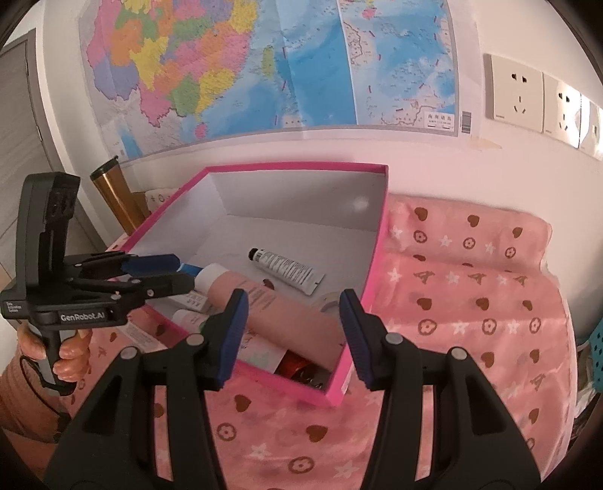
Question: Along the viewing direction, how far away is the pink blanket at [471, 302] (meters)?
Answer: Somewhere near 0.202 meters.

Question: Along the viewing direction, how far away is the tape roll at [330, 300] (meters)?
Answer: Somewhere near 0.239 meters.

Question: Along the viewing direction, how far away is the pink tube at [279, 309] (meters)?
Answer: Somewhere near 0.199 meters.

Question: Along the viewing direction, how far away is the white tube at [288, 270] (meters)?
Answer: Somewhere near 0.278 meters.

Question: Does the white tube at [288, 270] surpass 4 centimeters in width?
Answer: No.

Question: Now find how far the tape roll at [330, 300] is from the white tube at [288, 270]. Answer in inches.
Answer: approx 2.6 inches

